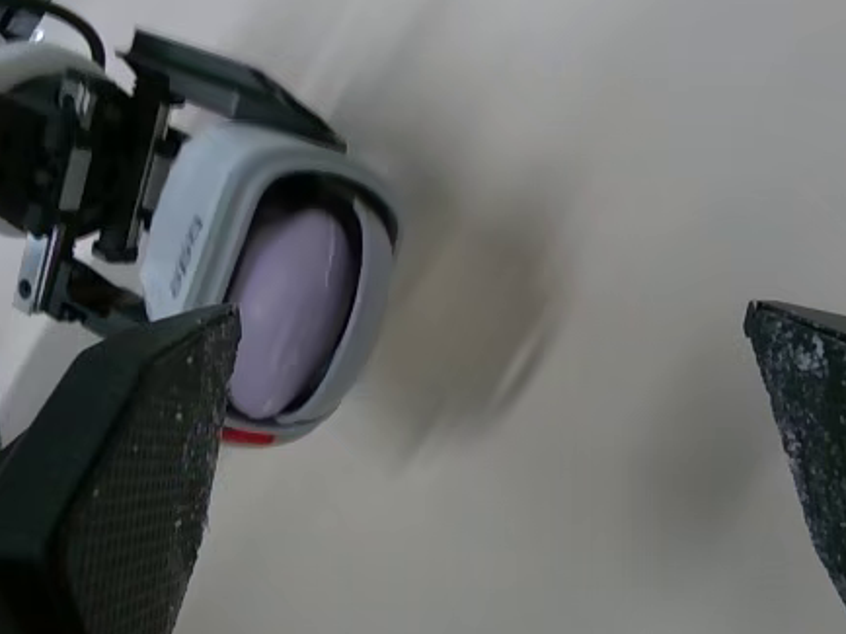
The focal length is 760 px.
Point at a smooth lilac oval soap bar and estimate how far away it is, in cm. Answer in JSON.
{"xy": [295, 279], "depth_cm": 16.7}
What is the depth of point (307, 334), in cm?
16.5
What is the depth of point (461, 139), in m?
0.229
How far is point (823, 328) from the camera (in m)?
0.086
